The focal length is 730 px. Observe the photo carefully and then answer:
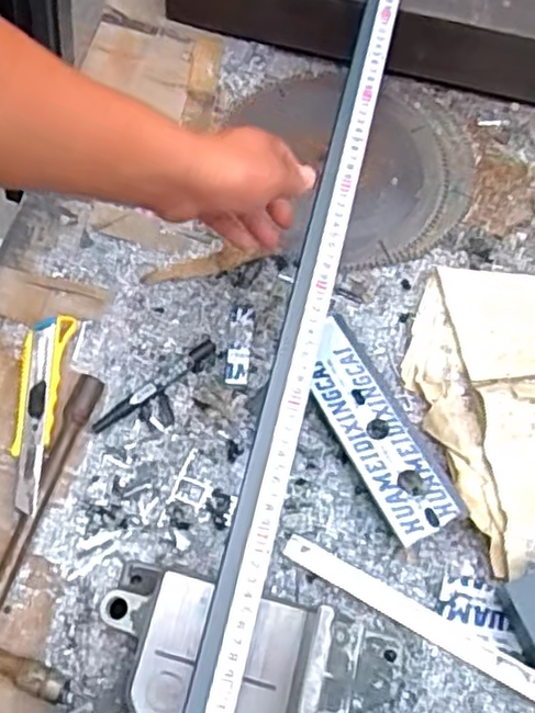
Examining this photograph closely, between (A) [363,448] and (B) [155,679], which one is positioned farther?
(A) [363,448]

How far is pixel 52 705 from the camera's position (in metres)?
0.54

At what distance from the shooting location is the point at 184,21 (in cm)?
81.7

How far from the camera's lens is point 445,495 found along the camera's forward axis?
23.80 inches

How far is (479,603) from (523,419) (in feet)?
0.53

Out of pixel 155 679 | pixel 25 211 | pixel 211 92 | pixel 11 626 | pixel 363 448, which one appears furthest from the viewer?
pixel 211 92

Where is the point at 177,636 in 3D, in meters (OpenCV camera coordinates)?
(-0.063, 0.194, 0.499)

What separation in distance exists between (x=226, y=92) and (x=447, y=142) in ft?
0.80

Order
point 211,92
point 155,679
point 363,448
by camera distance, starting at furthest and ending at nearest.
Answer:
point 211,92, point 363,448, point 155,679

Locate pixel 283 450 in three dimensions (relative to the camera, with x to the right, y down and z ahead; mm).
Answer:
(10, 68, 530)

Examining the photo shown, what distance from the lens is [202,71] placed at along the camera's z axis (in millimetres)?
801

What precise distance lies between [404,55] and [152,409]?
0.47 metres

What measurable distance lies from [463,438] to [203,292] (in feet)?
0.89

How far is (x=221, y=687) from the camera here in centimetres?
46.4

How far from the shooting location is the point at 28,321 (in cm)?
66.0

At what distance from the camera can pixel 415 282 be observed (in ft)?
2.44

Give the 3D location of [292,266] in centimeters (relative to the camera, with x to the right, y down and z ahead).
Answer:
(2.3, -8.9, 72.5)

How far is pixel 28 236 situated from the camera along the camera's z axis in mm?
700

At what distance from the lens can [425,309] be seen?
2.376ft

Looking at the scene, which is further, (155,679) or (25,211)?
(25,211)

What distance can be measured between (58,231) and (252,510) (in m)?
0.36

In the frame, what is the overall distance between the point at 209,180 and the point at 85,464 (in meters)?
0.27
